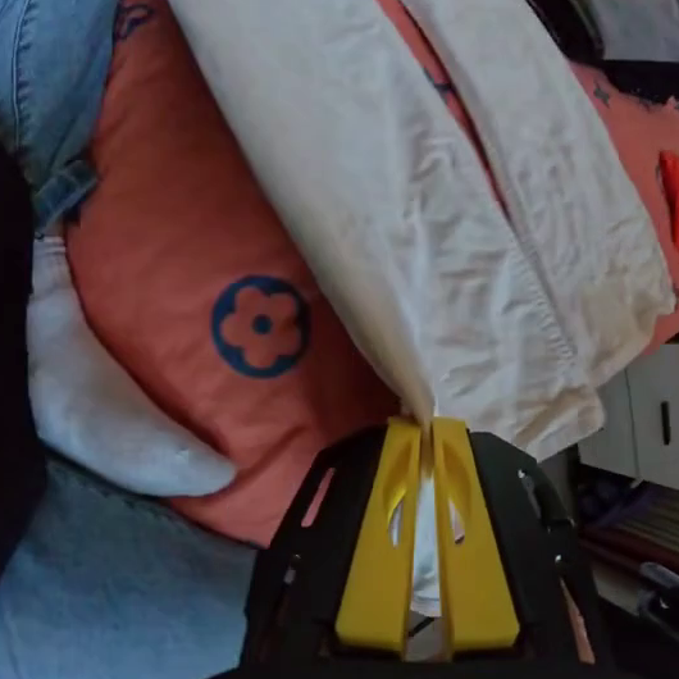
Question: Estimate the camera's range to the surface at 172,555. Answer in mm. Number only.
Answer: 208

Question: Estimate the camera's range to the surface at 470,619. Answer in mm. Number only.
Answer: 48

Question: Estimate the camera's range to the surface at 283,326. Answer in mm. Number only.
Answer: 265

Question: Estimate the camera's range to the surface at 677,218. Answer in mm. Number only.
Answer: 417

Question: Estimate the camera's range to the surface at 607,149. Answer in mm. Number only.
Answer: 367

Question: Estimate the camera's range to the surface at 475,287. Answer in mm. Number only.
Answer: 274

